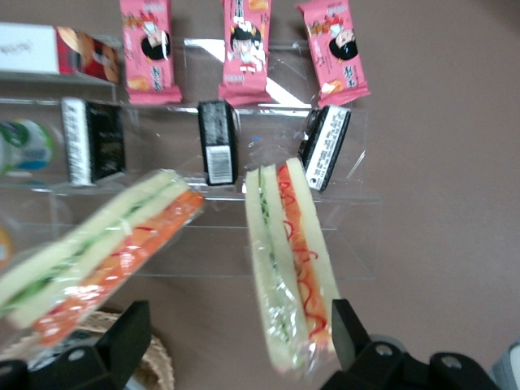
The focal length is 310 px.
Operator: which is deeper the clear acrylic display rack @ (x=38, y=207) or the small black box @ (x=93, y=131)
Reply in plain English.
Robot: Probably the clear acrylic display rack.
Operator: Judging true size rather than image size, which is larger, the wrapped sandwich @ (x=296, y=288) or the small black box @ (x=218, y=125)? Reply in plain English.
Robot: The wrapped sandwich, by longest dimension.
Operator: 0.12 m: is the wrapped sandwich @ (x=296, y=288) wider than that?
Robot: Nope
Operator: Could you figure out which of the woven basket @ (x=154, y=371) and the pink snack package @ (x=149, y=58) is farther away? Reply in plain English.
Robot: The woven basket is farther.
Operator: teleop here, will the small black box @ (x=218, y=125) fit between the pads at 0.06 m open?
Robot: Yep
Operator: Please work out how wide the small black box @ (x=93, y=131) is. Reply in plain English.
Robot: 0.052 m
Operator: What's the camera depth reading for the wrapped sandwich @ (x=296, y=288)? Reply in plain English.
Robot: Around 0.201 m.
